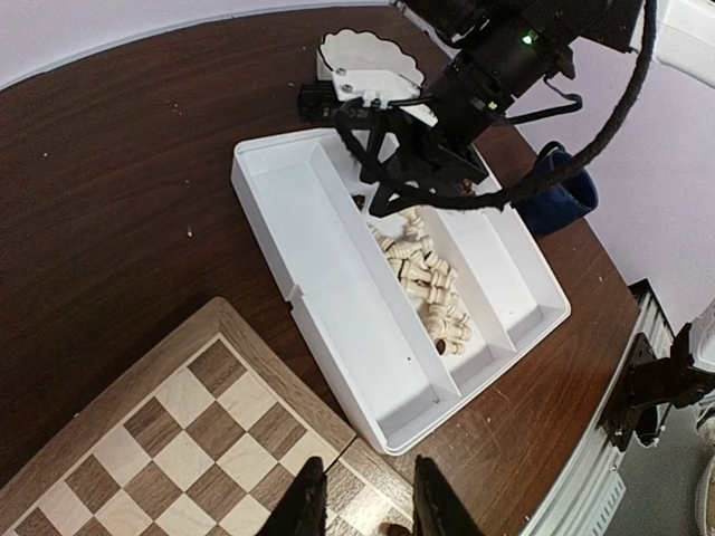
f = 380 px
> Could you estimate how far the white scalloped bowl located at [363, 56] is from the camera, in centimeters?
roughly 44.8 cm
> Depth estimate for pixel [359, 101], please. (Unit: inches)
roughly 8.9 in
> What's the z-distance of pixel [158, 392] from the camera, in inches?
roughly 8.5 in
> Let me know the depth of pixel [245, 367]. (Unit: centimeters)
roughly 24.5 cm
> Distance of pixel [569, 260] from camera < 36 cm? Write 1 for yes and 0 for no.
0
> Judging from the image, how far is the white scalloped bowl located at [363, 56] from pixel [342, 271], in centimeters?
roughly 31.8 cm
